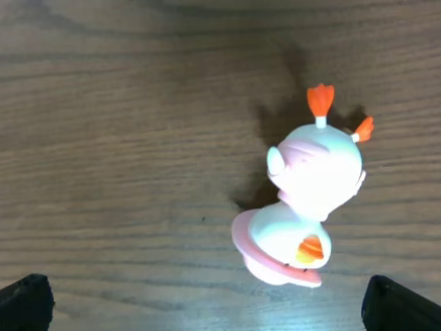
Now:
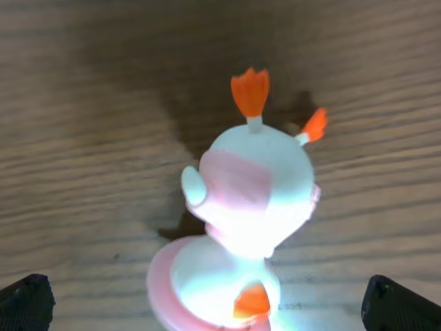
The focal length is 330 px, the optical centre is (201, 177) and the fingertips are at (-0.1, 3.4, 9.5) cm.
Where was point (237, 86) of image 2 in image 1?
[311, 94]
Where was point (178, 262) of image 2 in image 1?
[256, 218]
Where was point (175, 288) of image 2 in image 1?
[253, 236]
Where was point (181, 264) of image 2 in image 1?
[258, 219]
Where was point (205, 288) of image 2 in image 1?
[277, 232]
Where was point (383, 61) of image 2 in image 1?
[422, 85]
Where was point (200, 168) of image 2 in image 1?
[279, 149]
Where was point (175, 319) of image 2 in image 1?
[252, 255]
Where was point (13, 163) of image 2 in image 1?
[138, 144]
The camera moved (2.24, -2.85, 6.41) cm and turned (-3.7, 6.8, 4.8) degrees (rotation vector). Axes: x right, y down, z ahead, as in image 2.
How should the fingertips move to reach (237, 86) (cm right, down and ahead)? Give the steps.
Match in image 1: (311, 94)
Lens distortion: small
Without the rotation = (311, 94) rotated by (3.7, -6.8, -4.8) degrees = (263, 67)
Disparity in x = 263 - 237 = 26 px
Pixels from centre = 263 - 201 = 62 px
Depth = (focal length * move right - pixels from centre * move ahead) / disparity = (330 * 2.24 - 62 * 6.41) / 26 = (739.2 - 397.42) / 26 = 341.78 / 26 = 13.1 cm
Right of the camera = (x - centre x) * depth / focal length = (237 - 201) * 13.1 / 330 = 1.4 cm
Down from the camera = (y - centre y) * depth / focal length = (86 - 177) * 13.1 / 330 = -3.6 cm
From the fingertips = (right, down, depth) - fingertips = (1.4, -3.6, 13.1) - (-0.1, 3.4, 9.5) = (1.5, -7.0, 3.6) cm
Would the fingertips close on that exact spot? no
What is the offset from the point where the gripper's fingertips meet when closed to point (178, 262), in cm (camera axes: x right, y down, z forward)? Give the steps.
Match in image 1: (256, 218)
Lens distortion: small
Without the rotation = (256, 218) rotated by (3.7, -6.8, -4.8) degrees = (218, 193)
Disparity in y = 193 - 262 = -69 px
Pixels from centre = 193 - 177 = 16 px
Depth = (focal length * move down - pixels from centre * move ahead) / disparity = (330 * (-2.85) - 16 * 6.41) / (-69) = (-940.5 - 102.56) / (-69) = -1043.06 / (-69) = 15.1 cm
Right of the camera = (x - centre x) * depth / focal length = (178 - 201) * 15.1 / 330 = -1.1 cm
Down from the camera = (y - centre y) * depth / focal length = (262 - 177) * 15.1 / 330 = 3.9 cm
From the fingertips = (right, down, depth) - fingertips = (-1.1, 3.9, 15.1) - (-0.1, 3.4, 9.5) = (-1.0, 0.5, 5.6) cm
Would the fingertips close on that exact spot? no
